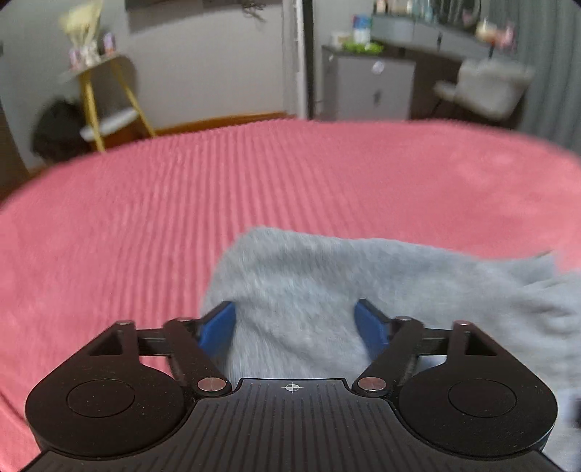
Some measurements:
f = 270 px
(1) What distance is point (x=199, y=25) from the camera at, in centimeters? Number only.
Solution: 120.4
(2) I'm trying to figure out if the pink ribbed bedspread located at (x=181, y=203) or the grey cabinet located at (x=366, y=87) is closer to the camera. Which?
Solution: pink ribbed bedspread
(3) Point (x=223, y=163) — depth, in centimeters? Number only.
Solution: 34.5
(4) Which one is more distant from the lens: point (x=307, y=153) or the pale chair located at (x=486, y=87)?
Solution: pale chair located at (x=486, y=87)
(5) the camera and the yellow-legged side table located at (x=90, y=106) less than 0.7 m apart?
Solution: no
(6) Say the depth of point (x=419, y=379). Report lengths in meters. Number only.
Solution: 0.060
